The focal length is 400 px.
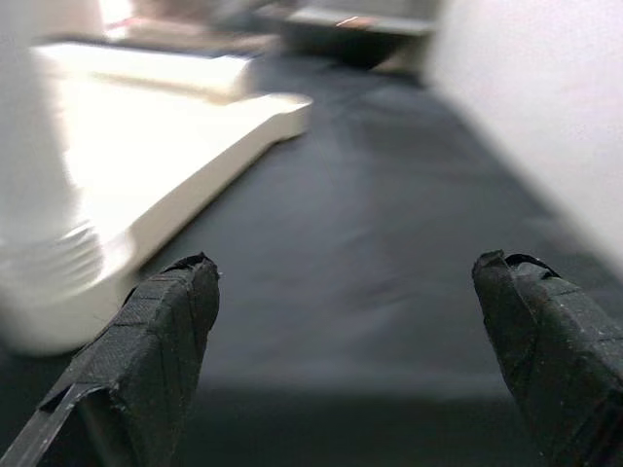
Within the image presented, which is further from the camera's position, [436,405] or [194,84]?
[194,84]

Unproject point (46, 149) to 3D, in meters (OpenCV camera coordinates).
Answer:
(-0.099, -0.030, 0.145)

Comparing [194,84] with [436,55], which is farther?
[436,55]

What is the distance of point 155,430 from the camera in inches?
2.69

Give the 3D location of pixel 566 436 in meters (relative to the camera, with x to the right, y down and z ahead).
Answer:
(0.043, 0.035, 0.067)

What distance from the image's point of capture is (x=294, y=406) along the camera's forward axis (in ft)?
0.592

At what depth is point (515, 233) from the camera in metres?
0.334

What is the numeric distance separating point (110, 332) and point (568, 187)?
0.392m

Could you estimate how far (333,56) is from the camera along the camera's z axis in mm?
829

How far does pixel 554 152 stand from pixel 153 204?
361mm

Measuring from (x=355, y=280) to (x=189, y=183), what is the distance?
0.141 meters

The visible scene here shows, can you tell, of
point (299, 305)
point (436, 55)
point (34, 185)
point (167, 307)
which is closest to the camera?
point (167, 307)

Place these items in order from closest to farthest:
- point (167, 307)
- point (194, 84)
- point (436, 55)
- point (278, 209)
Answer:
point (167, 307)
point (278, 209)
point (194, 84)
point (436, 55)

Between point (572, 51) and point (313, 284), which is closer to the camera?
point (313, 284)

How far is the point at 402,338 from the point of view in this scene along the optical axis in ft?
0.724

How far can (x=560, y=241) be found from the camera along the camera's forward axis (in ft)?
1.086

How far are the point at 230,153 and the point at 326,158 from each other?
0.116 metres

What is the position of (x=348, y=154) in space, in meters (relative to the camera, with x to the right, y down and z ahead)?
(0.040, -0.084, 0.442)

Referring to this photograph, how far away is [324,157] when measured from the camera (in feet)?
1.403

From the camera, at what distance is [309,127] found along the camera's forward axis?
49.7cm

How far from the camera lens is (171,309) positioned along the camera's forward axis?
0.076m

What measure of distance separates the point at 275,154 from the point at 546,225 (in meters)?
0.270

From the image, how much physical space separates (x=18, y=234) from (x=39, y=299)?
30mm
